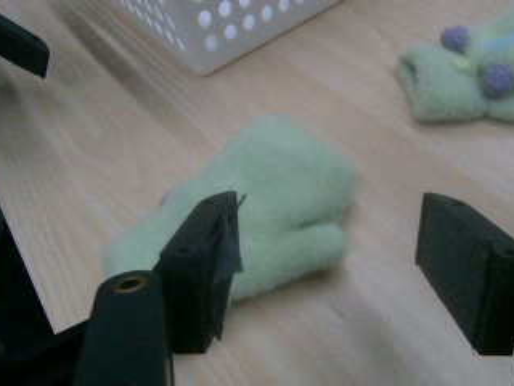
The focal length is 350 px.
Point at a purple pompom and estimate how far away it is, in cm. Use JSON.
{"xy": [497, 76], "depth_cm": 18.5}
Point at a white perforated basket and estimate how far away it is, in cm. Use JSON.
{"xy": [211, 29], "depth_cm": 21.5}
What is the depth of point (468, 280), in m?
0.077
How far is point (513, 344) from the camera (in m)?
0.072
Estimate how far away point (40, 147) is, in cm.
21.2
